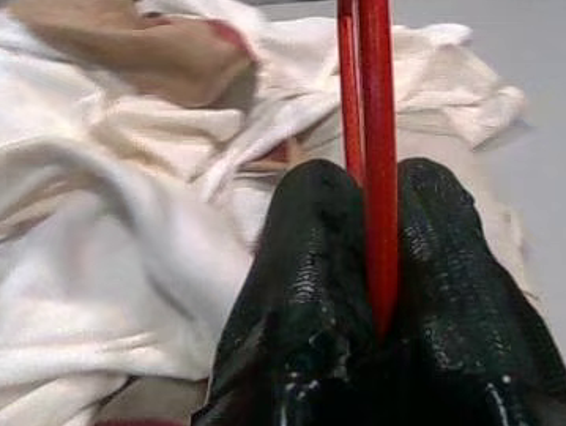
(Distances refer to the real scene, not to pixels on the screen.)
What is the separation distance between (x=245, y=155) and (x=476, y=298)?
0.223m

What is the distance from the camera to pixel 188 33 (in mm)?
310

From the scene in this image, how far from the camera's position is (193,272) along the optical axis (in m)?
0.218

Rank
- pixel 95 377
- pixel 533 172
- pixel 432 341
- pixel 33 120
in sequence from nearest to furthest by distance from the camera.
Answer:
pixel 432 341 → pixel 95 377 → pixel 33 120 → pixel 533 172

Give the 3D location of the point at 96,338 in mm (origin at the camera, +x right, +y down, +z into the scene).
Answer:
(-59, 39, 214)

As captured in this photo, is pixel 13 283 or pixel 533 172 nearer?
pixel 13 283

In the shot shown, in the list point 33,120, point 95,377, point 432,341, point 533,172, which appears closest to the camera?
point 432,341

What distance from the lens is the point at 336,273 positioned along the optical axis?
0.066 m

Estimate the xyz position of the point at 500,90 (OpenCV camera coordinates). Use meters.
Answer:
(0.144, -0.081, 0.416)

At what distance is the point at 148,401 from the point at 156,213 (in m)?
0.061

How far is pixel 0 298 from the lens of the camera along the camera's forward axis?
221mm

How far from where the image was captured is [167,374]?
20.9 cm

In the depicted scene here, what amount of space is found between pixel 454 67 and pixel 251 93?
0.623 feet

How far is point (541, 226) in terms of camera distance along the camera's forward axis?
1.046ft

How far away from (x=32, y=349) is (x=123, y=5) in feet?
0.665

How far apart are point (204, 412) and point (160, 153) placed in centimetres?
20.3

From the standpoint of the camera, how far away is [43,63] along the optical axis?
0.949ft

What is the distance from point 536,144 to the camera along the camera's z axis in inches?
14.99

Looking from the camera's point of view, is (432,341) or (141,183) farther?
(141,183)

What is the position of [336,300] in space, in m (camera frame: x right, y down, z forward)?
(0.005, 0.008, 0.063)

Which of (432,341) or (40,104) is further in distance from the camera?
(40,104)

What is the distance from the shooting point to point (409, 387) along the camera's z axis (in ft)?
0.208

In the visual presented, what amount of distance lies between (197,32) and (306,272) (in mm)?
268
